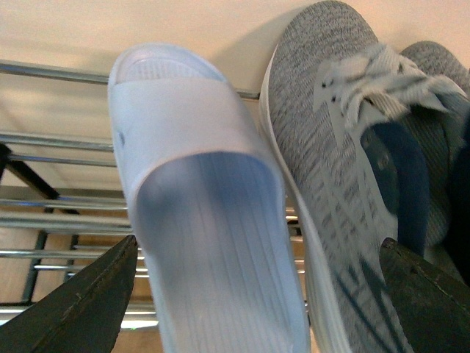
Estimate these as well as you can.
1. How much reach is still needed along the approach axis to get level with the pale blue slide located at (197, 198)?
~2.7 in
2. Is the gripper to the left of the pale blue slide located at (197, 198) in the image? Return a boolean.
false
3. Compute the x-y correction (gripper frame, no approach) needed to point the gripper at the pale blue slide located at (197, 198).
left by 1.2 in; down by 1.1 in
